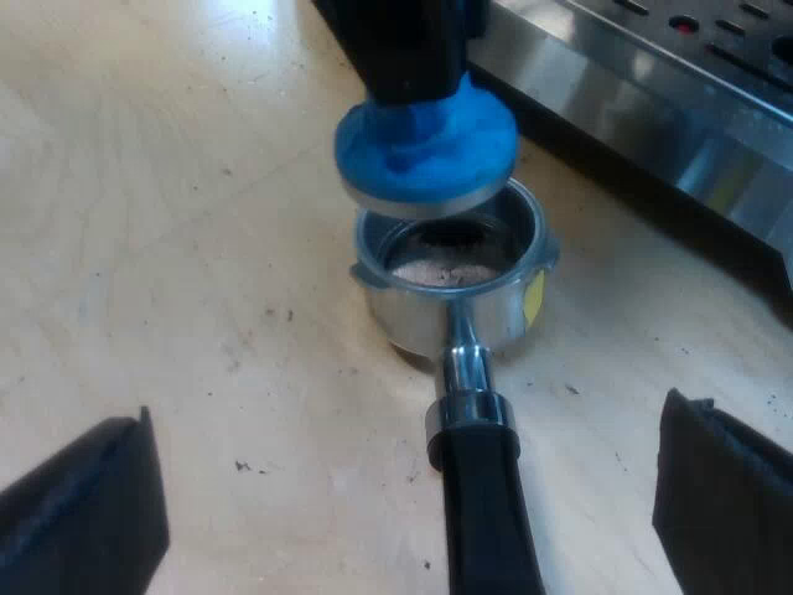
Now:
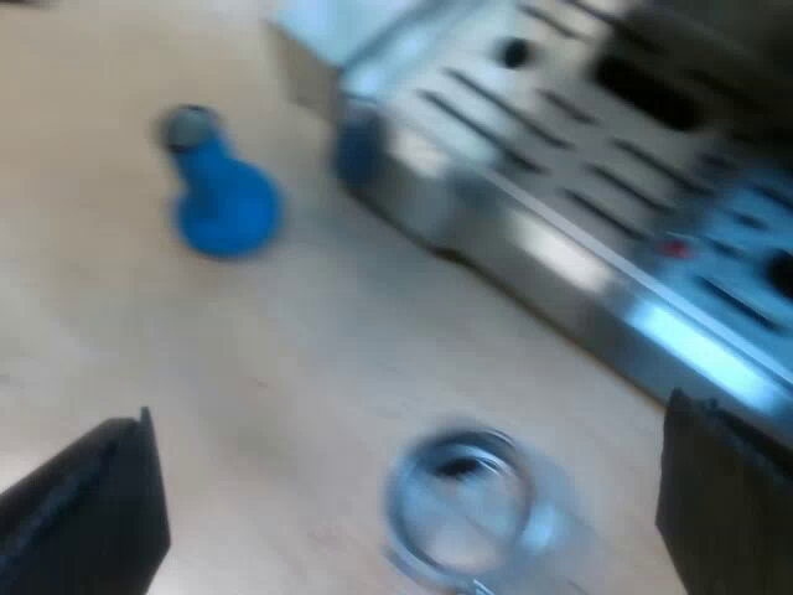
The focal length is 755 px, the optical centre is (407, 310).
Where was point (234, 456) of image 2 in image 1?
[194, 233]
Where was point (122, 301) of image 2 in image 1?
[108, 98]
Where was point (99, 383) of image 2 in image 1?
[64, 158]
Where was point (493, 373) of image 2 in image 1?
hidden
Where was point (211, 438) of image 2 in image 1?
[172, 214]
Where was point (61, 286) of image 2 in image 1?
[49, 82]
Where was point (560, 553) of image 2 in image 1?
[549, 357]
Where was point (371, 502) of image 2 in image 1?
[338, 288]
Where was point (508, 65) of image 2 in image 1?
out of view
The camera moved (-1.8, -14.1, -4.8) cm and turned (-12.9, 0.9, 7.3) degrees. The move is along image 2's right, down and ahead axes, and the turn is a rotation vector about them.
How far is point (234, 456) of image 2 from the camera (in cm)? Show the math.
Same point in image 1: (194, 233)
Lens distortion: small
Without the rotation = (194, 233) rotated by (12.9, -0.9, -7.3) degrees = (151, 84)
Disparity in y = 84 - 456 = -372 px
Pixels from centre = 84 - 310 = -226 px
Depth = (focal length * move down - pixels from centre * move ahead) / disparity = (755 * (-14.1) - (-226) * (-4.8)) / (-372) = (-10645.5 - 1084.8) / (-372) = -11730.3 / (-372) = 31.5 cm
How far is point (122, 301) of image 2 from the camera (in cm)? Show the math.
Same point in image 1: (108, 98)
Lens distortion: small
Without the rotation = (108, 98) rotated by (12.9, -0.9, -7.3) degrees = (28, -57)
Disparity in y = -57 - 301 = -358 px
Pixels from centre = -57 - 310 = -367 px
Depth = (focal length * move down - pixels from centre * move ahead) / disparity = (755 * (-14.1) - (-367) * (-4.8)) / (-358) = (-10645.5 - 1761.6) / (-358) = -12407.1 / (-358) = 34.7 cm
